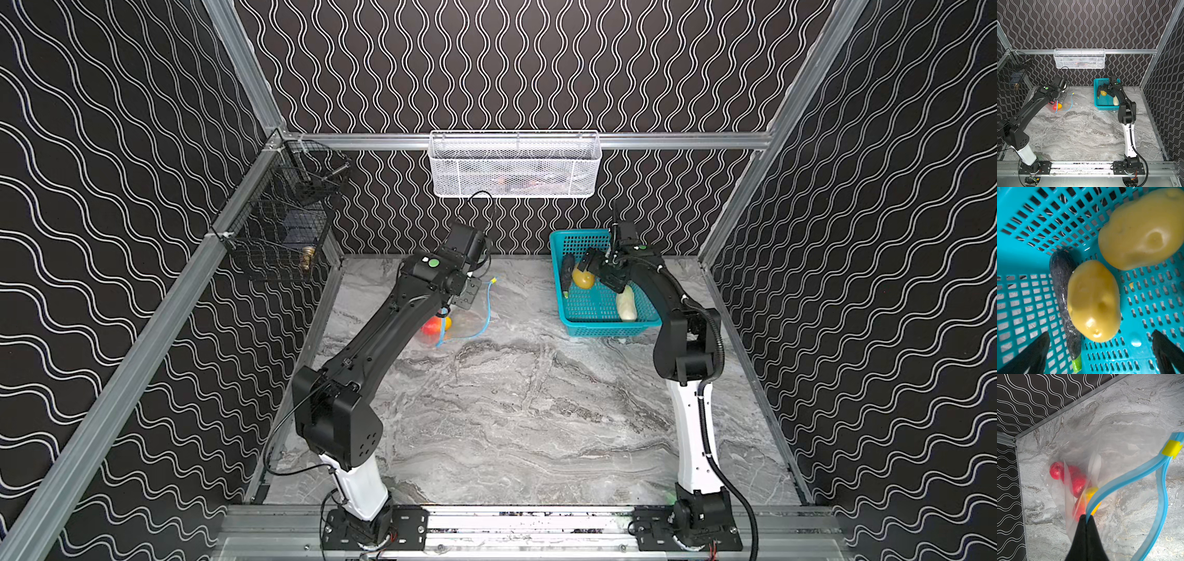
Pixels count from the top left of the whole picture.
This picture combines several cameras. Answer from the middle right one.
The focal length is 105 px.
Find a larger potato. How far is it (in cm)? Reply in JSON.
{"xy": [1146, 229], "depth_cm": 8.8}
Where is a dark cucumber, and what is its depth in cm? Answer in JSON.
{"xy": [1062, 277], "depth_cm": 14.3}
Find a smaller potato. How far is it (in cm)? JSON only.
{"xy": [1093, 300], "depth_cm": 10.7}
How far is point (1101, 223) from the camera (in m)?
0.133
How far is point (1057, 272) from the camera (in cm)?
14.3
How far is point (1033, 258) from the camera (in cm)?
15.5
